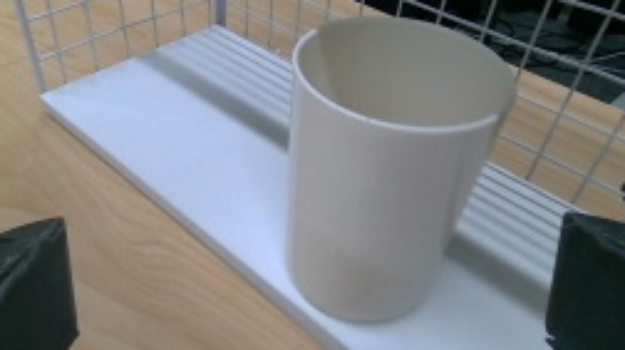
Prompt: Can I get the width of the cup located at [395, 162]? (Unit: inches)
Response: roughly 2.4in

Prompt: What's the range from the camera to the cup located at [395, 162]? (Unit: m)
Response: Somewhere near 0.159m.

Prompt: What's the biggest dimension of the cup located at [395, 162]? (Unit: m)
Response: 0.114m end to end.

